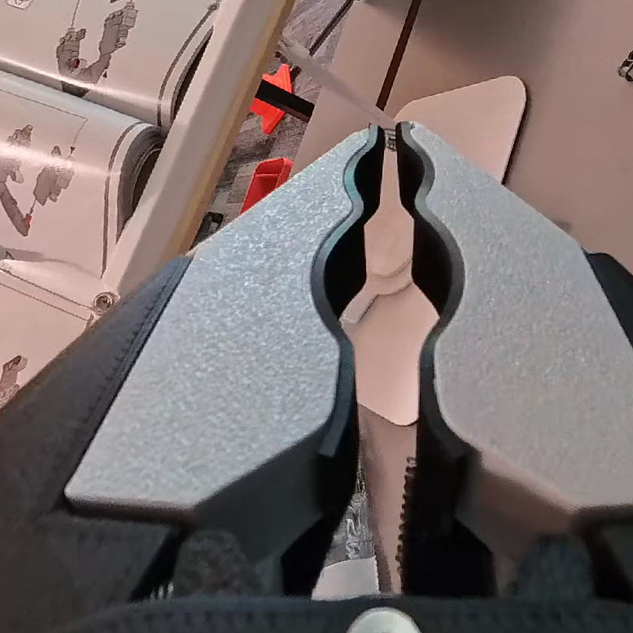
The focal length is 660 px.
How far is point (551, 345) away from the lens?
0.080 m

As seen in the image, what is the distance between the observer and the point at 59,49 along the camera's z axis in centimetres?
34.8

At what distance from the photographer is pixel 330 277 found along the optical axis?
0.319ft

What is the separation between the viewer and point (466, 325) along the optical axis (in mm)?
83

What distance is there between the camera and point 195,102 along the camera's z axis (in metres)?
0.320

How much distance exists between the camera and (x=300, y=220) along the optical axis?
102 mm

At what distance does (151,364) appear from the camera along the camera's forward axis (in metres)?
0.083

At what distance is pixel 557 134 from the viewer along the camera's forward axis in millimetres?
339

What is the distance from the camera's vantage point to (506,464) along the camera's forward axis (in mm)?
69
